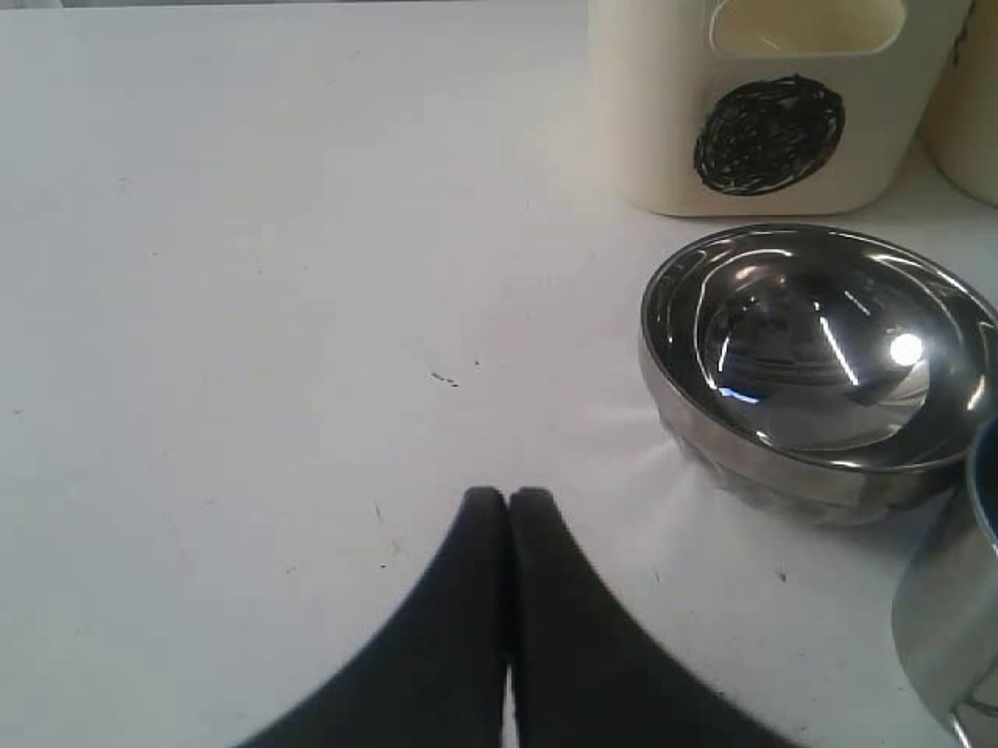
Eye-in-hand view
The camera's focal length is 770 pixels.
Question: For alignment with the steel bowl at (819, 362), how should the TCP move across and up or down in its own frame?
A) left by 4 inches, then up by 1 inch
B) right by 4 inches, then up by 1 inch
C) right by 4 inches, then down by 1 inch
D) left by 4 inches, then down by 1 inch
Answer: C

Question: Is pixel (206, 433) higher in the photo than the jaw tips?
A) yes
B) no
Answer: A

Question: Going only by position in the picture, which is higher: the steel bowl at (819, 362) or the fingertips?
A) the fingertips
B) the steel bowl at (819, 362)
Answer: B

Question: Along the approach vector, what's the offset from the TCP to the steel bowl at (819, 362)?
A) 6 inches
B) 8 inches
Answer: A

